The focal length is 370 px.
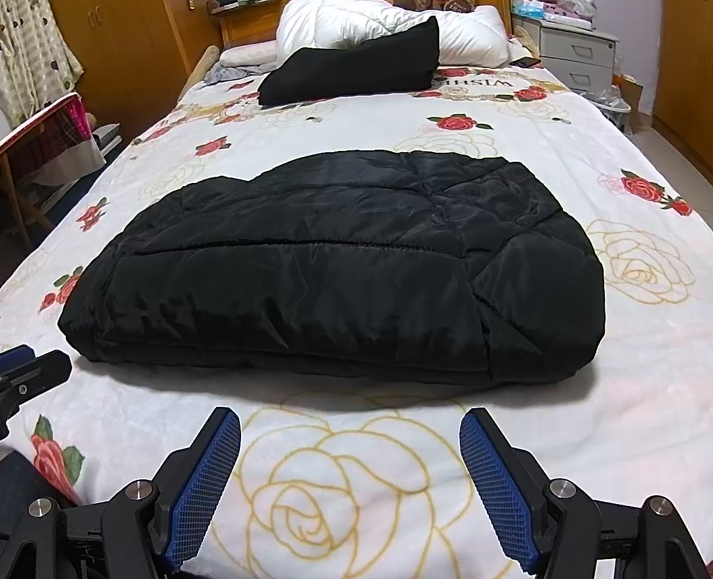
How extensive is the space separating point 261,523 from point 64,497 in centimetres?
21.2

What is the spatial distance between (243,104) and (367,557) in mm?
1278

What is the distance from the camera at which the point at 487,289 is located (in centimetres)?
22.1

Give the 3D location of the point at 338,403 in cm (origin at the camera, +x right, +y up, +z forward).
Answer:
(-1.2, -7.8, 24.8)

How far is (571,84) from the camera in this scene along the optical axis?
4.055 feet

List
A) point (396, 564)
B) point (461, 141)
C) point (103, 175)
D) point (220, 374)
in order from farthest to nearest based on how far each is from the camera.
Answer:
point (103, 175) → point (461, 141) → point (220, 374) → point (396, 564)

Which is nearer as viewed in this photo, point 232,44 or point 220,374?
point 220,374

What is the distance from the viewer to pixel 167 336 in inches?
10.01

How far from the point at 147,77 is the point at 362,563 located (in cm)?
192.0

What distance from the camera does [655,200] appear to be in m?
0.463

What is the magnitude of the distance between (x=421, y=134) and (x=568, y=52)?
1.126 meters

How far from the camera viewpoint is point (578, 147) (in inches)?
23.94

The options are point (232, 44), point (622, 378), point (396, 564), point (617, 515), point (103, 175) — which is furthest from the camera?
point (232, 44)

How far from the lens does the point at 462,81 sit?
0.974m

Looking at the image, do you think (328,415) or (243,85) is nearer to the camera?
(328,415)

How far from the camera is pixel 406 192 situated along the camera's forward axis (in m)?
0.291

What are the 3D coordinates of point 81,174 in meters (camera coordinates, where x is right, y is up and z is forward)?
(-1.014, 0.452, 1.058)

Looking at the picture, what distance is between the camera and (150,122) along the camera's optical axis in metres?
1.504

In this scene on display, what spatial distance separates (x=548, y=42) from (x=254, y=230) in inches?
62.26

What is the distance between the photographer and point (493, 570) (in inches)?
5.83

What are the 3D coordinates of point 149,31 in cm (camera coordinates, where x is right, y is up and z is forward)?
(-90.6, 118.4, 117.4)

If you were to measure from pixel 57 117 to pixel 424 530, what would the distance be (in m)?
1.432

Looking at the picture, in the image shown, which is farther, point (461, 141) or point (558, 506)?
point (461, 141)
